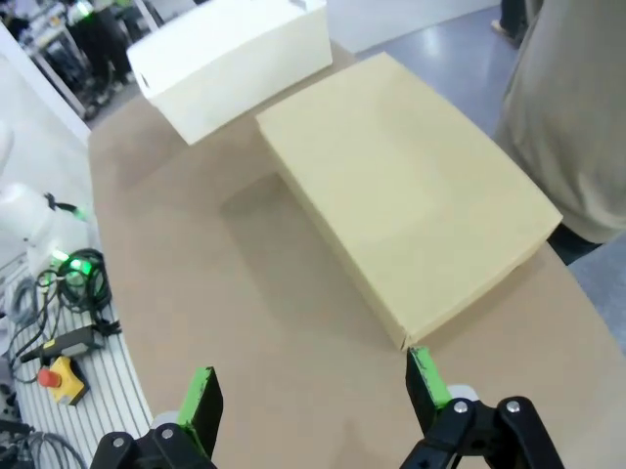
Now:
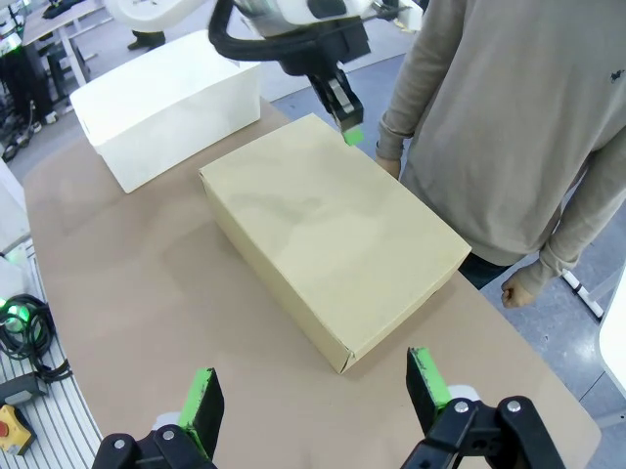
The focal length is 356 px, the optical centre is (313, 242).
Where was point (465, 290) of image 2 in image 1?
[553, 265]
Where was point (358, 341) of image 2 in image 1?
[416, 322]
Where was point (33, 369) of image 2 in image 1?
[92, 322]
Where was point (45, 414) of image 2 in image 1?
[100, 366]
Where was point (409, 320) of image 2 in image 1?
[486, 297]
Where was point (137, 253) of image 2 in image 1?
[195, 207]
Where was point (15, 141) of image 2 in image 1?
[95, 101]
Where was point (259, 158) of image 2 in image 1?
[321, 103]
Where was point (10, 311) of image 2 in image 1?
[72, 265]
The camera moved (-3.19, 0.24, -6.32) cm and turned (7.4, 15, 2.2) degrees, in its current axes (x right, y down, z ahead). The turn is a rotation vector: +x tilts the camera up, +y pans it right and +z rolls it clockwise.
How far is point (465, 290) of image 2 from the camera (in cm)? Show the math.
Match in image 1: (553, 265)
Lens distortion: too large to triangulate
Depth by eye ≈ 53.2 cm
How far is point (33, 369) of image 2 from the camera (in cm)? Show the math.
Match in image 1: (92, 322)
Lens distortion: too large to triangulate
Depth by eye ≈ 53.9 cm
